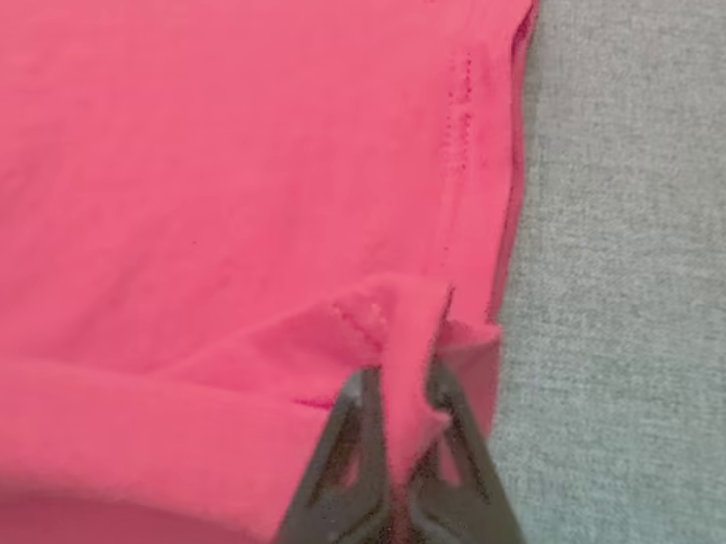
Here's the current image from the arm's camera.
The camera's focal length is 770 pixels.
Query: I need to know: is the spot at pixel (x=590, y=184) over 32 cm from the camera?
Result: Nope.
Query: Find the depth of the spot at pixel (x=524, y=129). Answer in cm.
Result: Roughly 19.6 cm.
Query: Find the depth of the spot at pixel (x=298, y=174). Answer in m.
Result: Roughly 0.187 m.
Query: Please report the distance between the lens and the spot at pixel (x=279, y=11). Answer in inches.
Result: Roughly 8.7 in.
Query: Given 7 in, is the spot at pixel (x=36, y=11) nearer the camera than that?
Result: Nope.
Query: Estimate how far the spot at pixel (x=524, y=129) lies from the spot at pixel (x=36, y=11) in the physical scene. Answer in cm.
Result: Roughly 14.0 cm.
